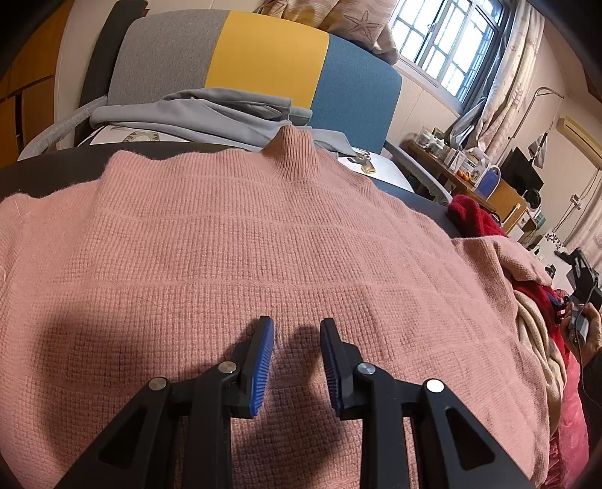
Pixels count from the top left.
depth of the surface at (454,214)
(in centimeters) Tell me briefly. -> The depth of the surface at (454,214) is 40.8 cm.
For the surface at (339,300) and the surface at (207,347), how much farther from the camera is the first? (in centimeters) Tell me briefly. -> The range offset of the surface at (339,300) beyond the surface at (207,347) is 4.4 cm.
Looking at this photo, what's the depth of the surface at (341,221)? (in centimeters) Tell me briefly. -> The surface at (341,221) has a depth from the camera of 21.0 cm.
